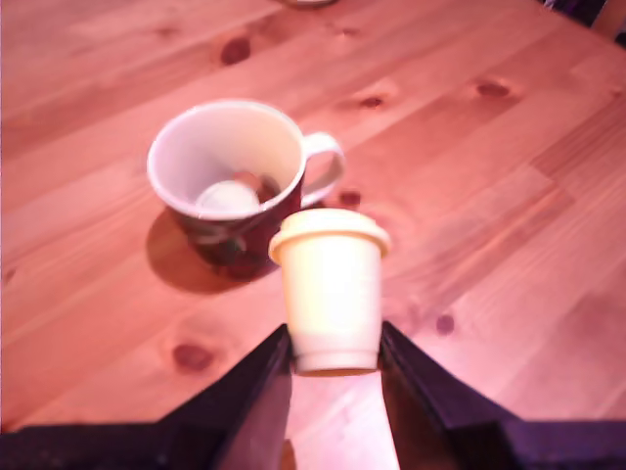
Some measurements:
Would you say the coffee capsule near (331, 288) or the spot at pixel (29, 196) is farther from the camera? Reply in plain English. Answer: Of the coffee capsule near (331, 288) and the spot at pixel (29, 196), the one sitting further away is the spot at pixel (29, 196).
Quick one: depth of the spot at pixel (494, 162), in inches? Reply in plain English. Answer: Relative to the camera, the spot at pixel (494, 162) sits at a depth of 13.3 inches.
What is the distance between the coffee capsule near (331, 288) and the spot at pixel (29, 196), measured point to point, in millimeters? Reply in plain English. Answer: The segment joining the coffee capsule near (331, 288) and the spot at pixel (29, 196) has a length of 281 millimeters.
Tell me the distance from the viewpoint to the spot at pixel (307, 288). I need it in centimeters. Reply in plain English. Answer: Measured from the camera, the spot at pixel (307, 288) is 11.9 centimeters away.
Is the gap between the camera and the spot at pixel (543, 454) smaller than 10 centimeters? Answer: Yes
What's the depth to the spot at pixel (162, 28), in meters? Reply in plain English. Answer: The spot at pixel (162, 28) appears at a camera distance of 0.419 meters.
